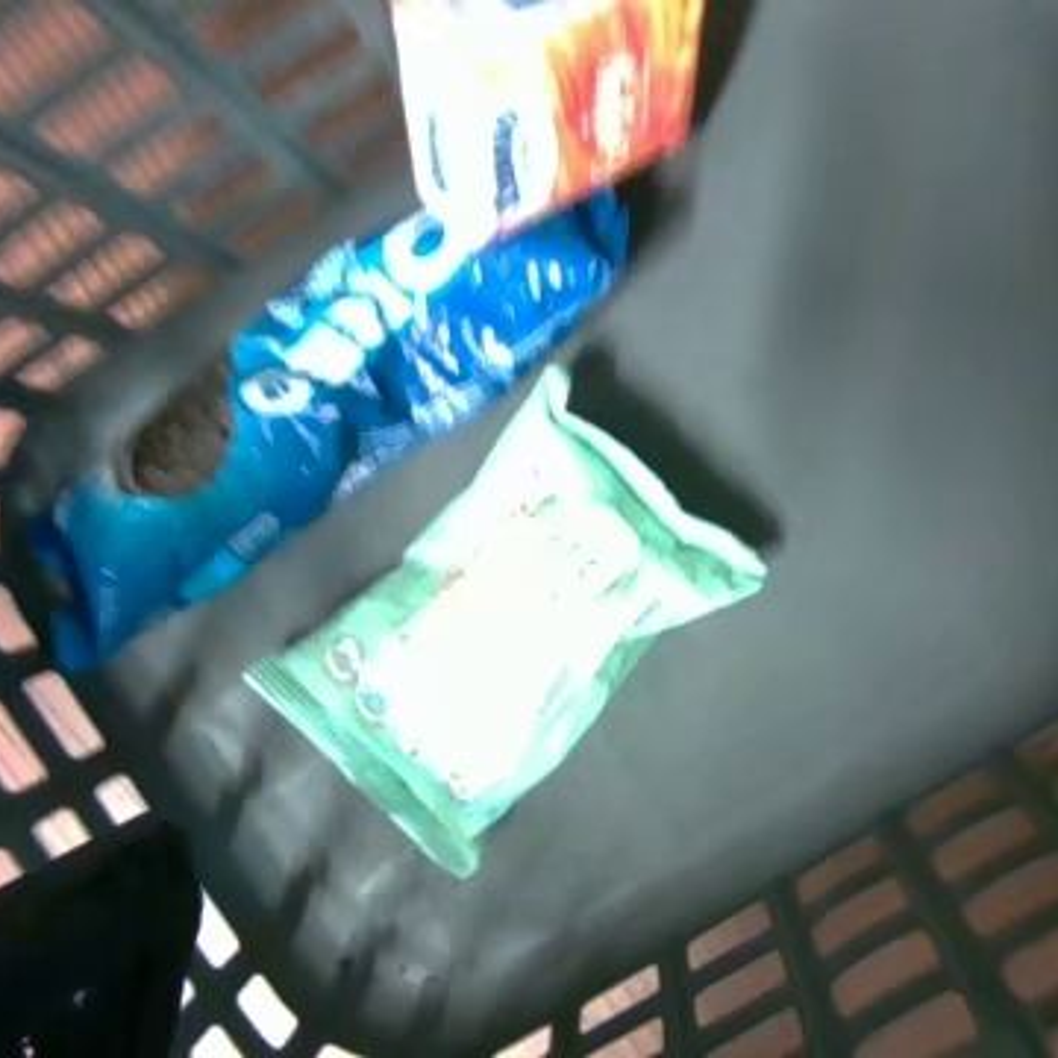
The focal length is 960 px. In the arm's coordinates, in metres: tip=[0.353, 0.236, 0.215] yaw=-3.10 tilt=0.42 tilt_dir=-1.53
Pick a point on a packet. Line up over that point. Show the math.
Packet: at (451, 680)
Spot straight below the gripper: (637, 637)
Gap right in the picture ≈ -0.049 m
Gap up in the picture ≈ -0.012 m
Picture right, in the arm's axes = (cos(yaw), sin(yaw)) = (cos(-3.10), sin(-3.10)) = (-0.999, -0.042)
Picture up, in the arm's axes = (-sin(yaw), cos(yaw)) = (0.042, -0.999)
Move = gap right * picture right + gap up * picture up = -0.049 * (-0.999, -0.042) + (-0.012) * (0.042, -0.999) = (0.048, 0.014) m
Target = tip + move = (0.353, 0.236) + (0.048, 0.014) = (0.401, 0.250) m
Distance to move = sqrt(0.048^2 + 0.014^2) = 0.050 m
Lined up already (within 0.02 m)? 0.050 >= 0.02, so no
